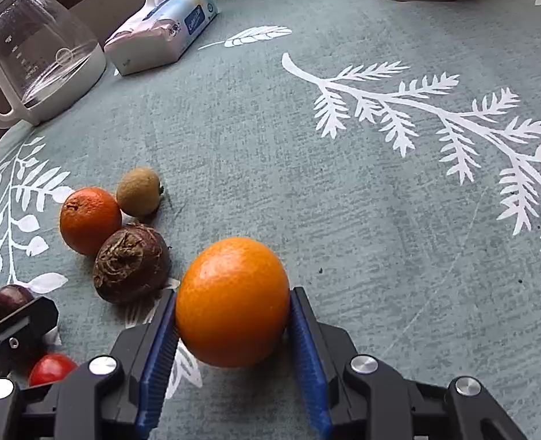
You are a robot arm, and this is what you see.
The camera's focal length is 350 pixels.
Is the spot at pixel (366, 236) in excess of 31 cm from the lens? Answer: no
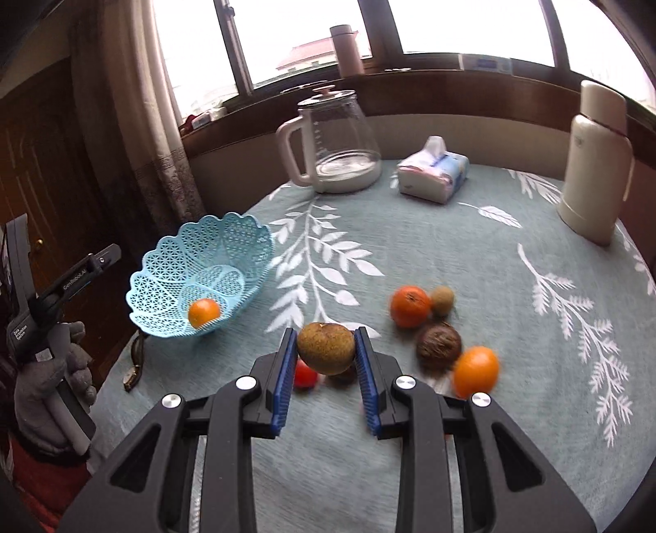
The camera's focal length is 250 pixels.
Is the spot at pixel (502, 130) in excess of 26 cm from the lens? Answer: yes
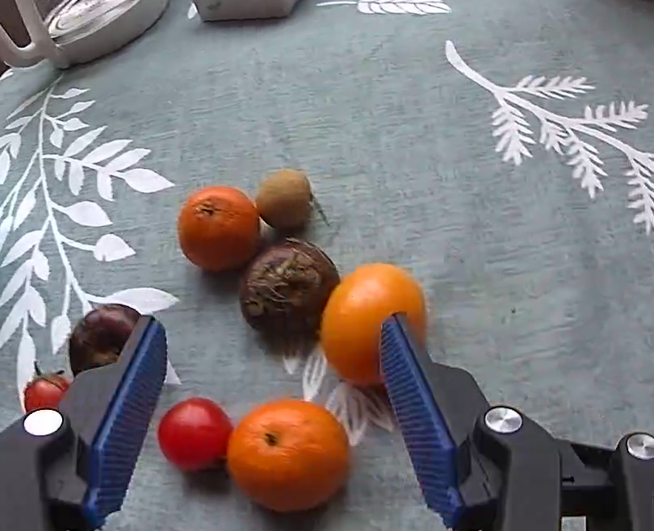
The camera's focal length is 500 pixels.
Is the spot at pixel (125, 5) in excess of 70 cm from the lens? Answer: no
